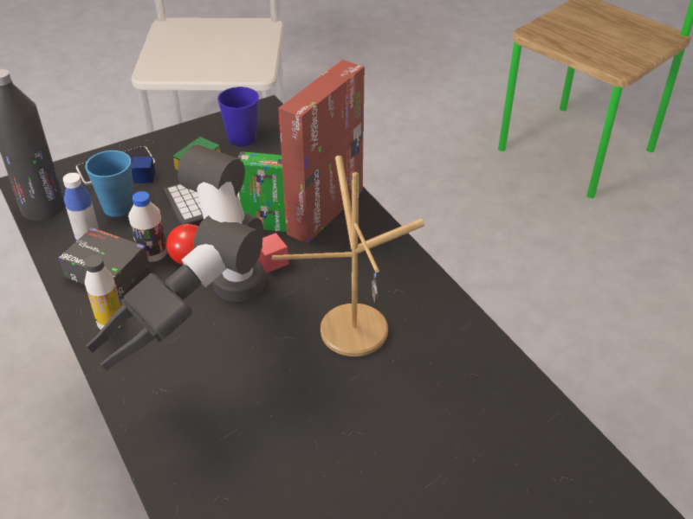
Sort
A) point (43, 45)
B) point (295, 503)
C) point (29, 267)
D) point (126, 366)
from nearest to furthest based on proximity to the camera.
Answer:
point (295, 503)
point (126, 366)
point (29, 267)
point (43, 45)

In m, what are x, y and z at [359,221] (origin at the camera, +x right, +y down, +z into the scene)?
(0.027, -0.076, 1.686)

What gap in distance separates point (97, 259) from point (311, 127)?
0.431 meters

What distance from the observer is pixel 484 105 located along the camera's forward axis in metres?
3.259

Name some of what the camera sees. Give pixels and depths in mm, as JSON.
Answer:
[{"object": "cube", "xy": [273, 248], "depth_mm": 1558}]

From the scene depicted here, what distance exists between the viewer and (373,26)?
3.731 metres

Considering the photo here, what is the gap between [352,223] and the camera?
4.417 feet

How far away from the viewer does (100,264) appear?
1.381 metres

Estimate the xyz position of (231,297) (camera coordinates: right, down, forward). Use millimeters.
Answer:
(-207, 68, 1510)

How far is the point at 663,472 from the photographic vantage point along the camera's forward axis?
205.0 centimetres

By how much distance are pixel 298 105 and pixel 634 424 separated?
1.281 meters

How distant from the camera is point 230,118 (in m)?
1.819

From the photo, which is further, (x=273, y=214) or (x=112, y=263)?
(x=273, y=214)

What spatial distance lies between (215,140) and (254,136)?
0.303ft

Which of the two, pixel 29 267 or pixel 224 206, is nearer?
pixel 224 206

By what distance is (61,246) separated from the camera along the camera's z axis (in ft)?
5.354

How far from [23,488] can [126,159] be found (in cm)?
89.6

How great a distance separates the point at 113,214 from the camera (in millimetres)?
1692
